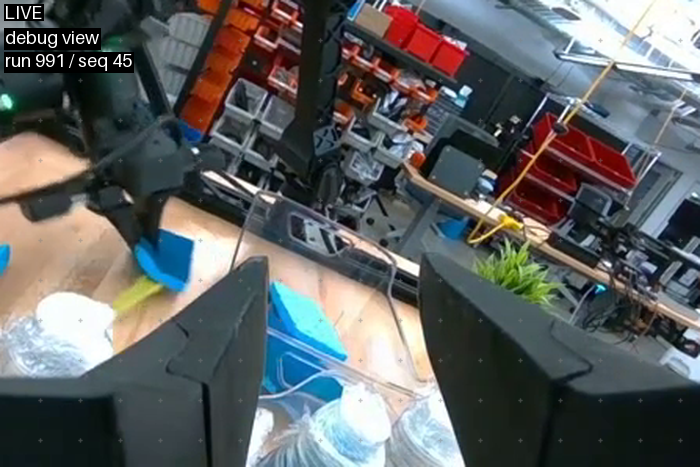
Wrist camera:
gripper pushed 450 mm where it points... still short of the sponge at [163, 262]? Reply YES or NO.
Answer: NO.
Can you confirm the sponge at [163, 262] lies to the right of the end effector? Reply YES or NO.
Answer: NO.
